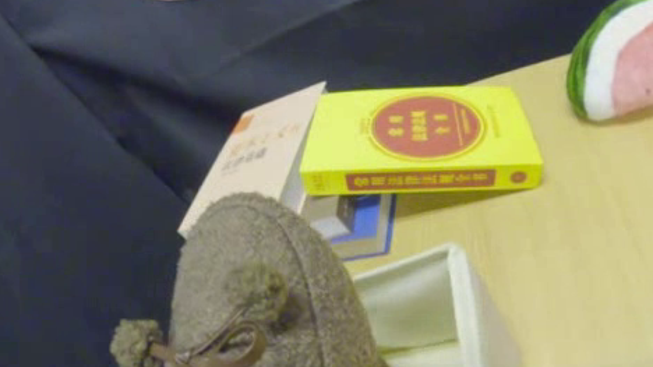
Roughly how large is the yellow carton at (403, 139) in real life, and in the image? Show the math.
Real size ~ 25.9 cm
Edges: (306, 143), (532, 136)
Size in pixels = sqrt((532 - 306)**2 + (143 - 136)**2) = 226 px
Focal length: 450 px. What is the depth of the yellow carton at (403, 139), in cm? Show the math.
Depth = focal length * real size / size in pixels = 450 * 25.9 / 226 = 51.6 cm
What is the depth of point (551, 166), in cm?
49.1
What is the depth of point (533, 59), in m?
0.740
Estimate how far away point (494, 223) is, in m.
0.465
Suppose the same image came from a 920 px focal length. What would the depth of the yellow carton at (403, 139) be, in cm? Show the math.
Depth = focal length * real size / size in pixels = 920 * 25.9 / 226 = 105.4 cm
